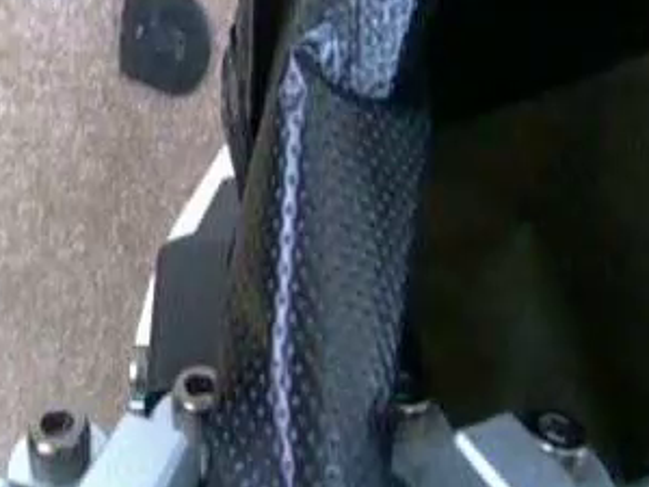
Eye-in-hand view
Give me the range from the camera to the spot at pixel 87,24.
16.3 inches.
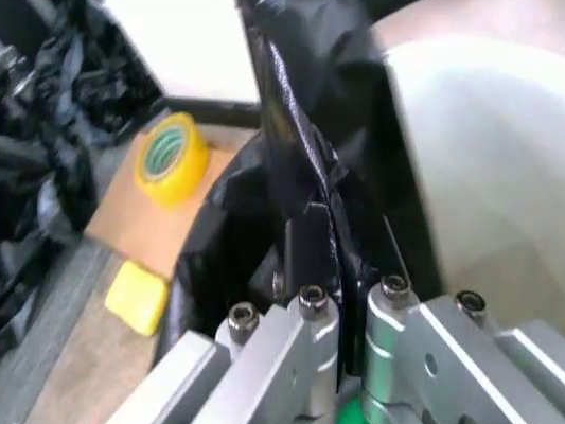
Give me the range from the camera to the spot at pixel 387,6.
12.8 inches.
